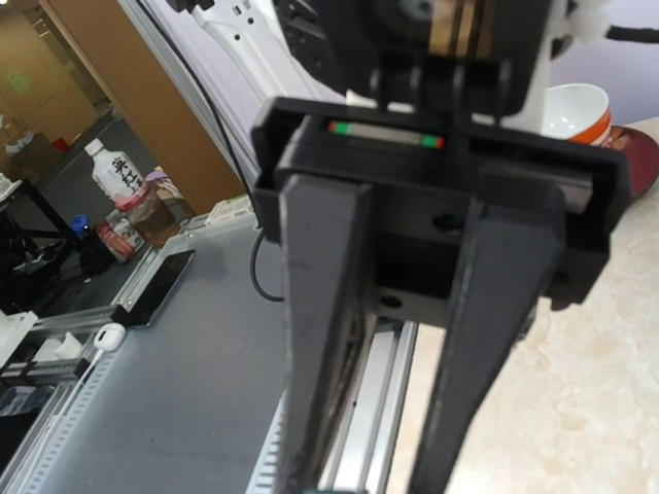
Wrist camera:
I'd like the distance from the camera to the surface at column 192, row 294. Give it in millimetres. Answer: 768 mm
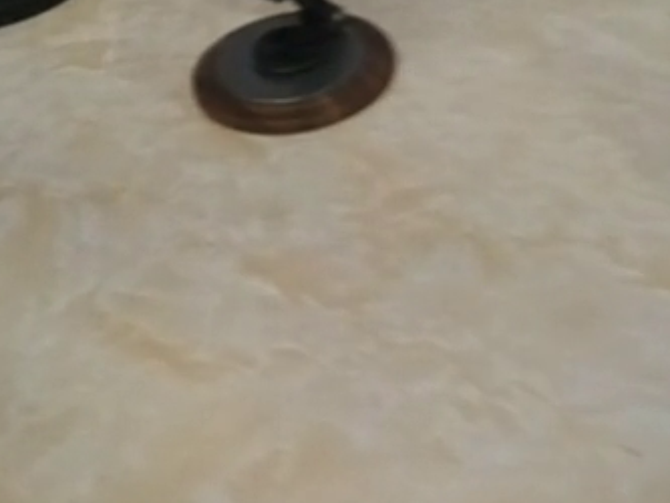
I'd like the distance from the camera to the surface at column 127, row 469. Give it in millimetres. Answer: 323 mm
